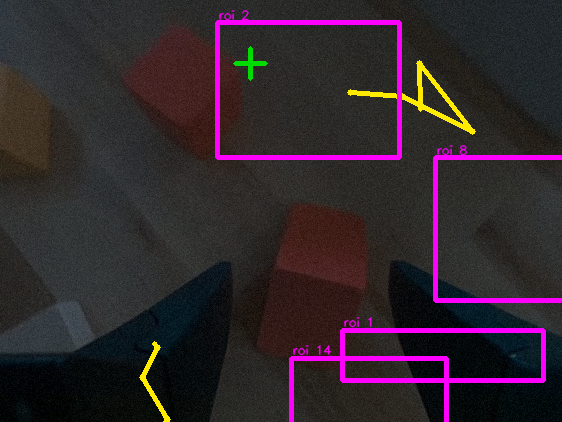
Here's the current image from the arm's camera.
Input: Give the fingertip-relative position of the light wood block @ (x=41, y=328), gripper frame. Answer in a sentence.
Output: From the current fingertip position, the light wood block @ (x=41, y=328) is reached by moving 91 mm to the left, 26 mm down and 9 mm forward.
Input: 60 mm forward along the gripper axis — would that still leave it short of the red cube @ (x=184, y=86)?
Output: No
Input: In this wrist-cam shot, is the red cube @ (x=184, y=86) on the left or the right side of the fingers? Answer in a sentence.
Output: From the hand's current position, the red cube @ (x=184, y=86) is to the left.
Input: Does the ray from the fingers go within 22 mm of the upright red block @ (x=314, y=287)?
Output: Yes
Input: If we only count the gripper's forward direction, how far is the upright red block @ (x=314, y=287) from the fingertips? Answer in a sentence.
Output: The approach-axis offset between the TCP and the upright red block @ (x=314, y=287) is 8 mm.
